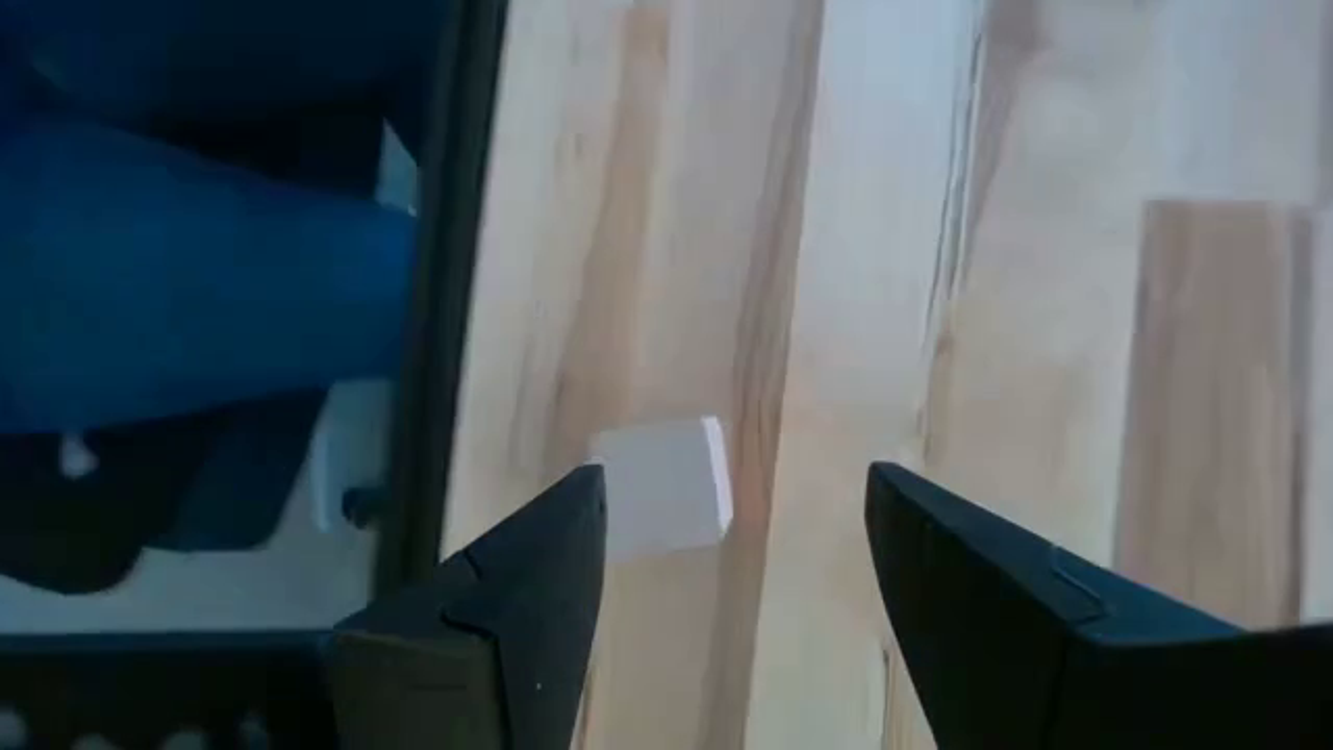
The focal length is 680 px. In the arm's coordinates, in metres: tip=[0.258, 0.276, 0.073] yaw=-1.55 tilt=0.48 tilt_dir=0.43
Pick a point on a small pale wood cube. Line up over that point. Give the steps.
Small pale wood cube: pixel (661, 484)
Going straight down, the gripper lands at: (773, 466)
Gap right in the picture ≈ -0.026 m
Gap up in the picture ≈ -0.003 m
Picture right, in the arm's axes = (cos(yaw), sin(yaw)) = (cos(-1.55), sin(-1.55)) = (0.021, -1.000)
Picture up, in the arm's axes = (-sin(yaw), cos(yaw)) = (1.000, 0.021)
Move = gap right × picture right + gap up × picture up = -0.026 × (0.021, -1.000) + (-0.003) × (1.000, 0.021) = (-0.004, 0.026) m
Target = tip + move = (0.258, 0.276) + (-0.004, 0.026) = (0.254, 0.302) m
Distance to move = √((-0.004)² + 0.026²) = 0.026 m
Lined up already (within 0.02 m)? 0.026 ≥ 0.02, so no
